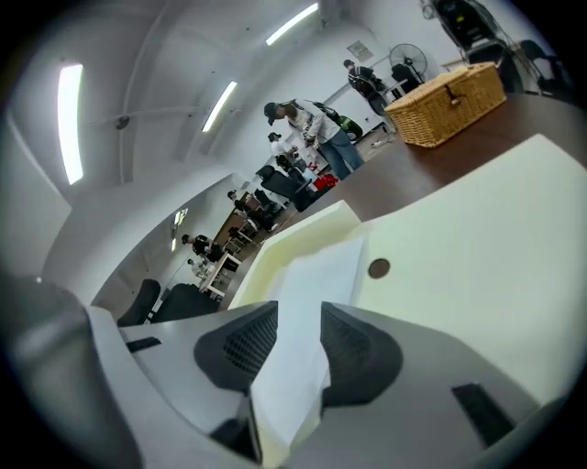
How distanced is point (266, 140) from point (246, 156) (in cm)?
84.4

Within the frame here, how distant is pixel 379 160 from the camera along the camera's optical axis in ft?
1.00

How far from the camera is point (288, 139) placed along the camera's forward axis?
3544 mm

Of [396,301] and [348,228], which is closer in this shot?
[396,301]

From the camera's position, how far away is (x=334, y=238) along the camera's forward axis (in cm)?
23.3

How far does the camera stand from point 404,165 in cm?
22.7

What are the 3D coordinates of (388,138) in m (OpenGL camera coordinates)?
(1.890, 1.989, -2.203)

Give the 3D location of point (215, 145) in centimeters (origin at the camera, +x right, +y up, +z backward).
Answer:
(-256.9, 287.9, -360.6)

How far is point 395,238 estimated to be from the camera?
0.515 feet

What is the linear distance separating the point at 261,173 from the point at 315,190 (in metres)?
0.71

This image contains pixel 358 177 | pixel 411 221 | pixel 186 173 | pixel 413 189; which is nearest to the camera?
pixel 411 221

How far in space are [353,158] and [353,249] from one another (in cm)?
162.5

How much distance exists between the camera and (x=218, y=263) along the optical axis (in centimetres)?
244.7

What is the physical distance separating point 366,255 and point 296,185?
182.7 cm

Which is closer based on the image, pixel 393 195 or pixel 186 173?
pixel 393 195

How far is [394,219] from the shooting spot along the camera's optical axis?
6.78 inches

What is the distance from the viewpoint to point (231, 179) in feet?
14.29

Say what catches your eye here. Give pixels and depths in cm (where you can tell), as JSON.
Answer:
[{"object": "paper", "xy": [316, 276]}, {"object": "round snap", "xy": [378, 268], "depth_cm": 15.2}]
